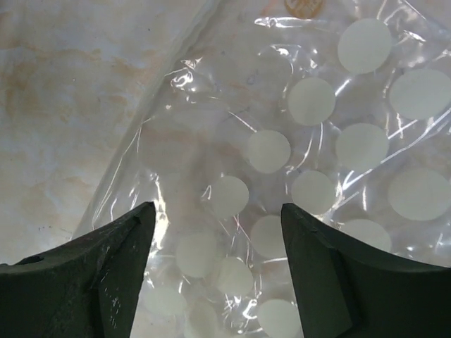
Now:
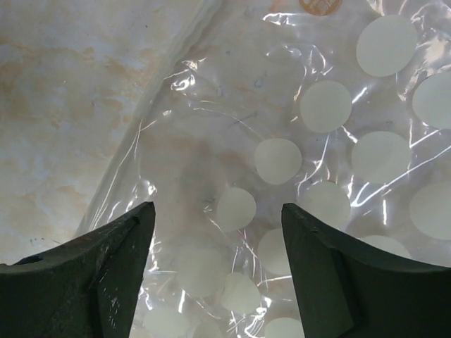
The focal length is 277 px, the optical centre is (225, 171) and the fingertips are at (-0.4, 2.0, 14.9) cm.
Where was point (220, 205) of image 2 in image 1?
[216, 194]
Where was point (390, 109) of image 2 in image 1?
[369, 103]
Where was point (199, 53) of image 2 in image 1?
[196, 53]
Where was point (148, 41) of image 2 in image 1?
[150, 43]
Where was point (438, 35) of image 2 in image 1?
[411, 36]
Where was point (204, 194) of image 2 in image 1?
[200, 183]
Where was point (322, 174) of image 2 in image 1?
[309, 164]
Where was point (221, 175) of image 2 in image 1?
[216, 165]
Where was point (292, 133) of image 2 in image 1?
[282, 126]
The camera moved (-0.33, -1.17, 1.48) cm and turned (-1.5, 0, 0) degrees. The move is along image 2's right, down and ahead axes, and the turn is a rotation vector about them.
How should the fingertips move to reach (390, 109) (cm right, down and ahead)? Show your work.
Same point in image 1: (369, 103)
Lens distortion: small
With the camera's turn undone = (369, 103) rotated by (1.5, 0, 0) degrees = (370, 95)
Parallax in x = 370 - 390 = -20 px
Pixels from centre = 370 - 225 = 145 px
Depth = (focal length * move right - pixels from centre * move ahead) / parallax = (277 * (-0.33) - 145 * 1.48) / (-20) = (-91.41 - 214.6) / (-20) = -306.01 / (-20) = 15.3 cm
Right of the camera = (x - centre x) * depth / focal length = (390 - 225) * 15.3 / 277 = 9.1 cm
Down from the camera = (y - centre y) * depth / focal length = (109 - 171) * 15.3 / 277 = -3.4 cm
Offset = (right, down, depth) - fingertips = (9.1, -3.4, 15.3) - (-0.4, 2.0, 14.9) = (9.5, -5.4, 0.4) cm
Is that point where the fingertips would close? no
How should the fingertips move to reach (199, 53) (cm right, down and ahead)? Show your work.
Same point in image 1: (196, 53)
Lens distortion: small
With the camera's turn undone = (196, 53) rotated by (1.5, 0, 0) degrees = (196, 44)
Parallax in y = 44 - 53 = -9 px, too small to triangulate
Estimated depth: about 16.4 cm
Right of the camera = (x - centre x) * depth / focal length = (199 - 225) * 16.4 / 277 = -1.5 cm
Down from the camera = (y - centre y) * depth / focal length = (53 - 171) * 16.4 / 277 = -7.0 cm
Offset = (right, down, depth) - fingertips = (-1.5, -7.0, 16.4) - (-0.4, 2.0, 14.9) = (-1.1, -9.0, 1.5) cm
Is that point where the fingertips would close? no
